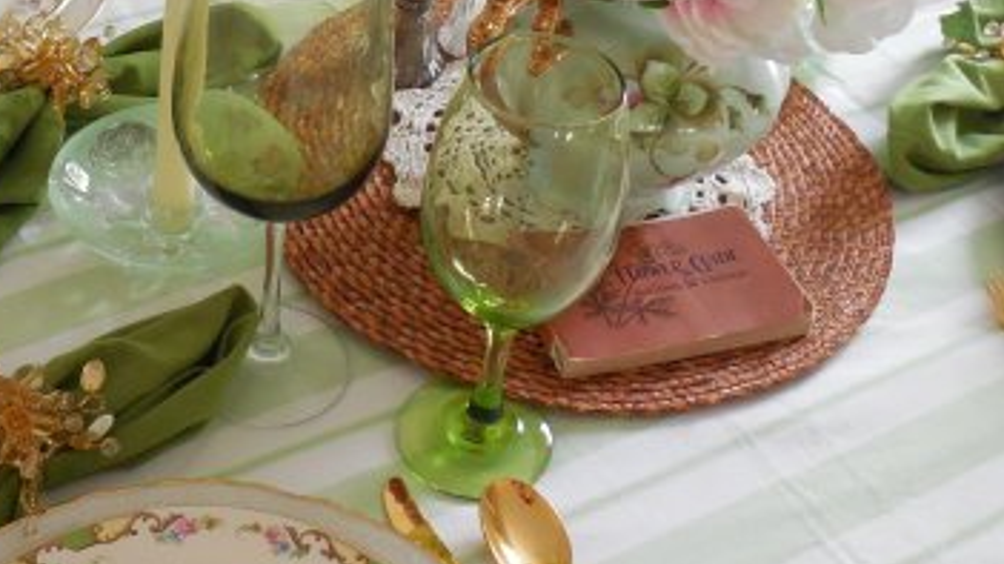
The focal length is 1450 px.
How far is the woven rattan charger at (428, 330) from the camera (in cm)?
81.6
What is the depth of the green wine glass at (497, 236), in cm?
65.1
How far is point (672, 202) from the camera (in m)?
0.870
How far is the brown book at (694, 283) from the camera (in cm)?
78.1
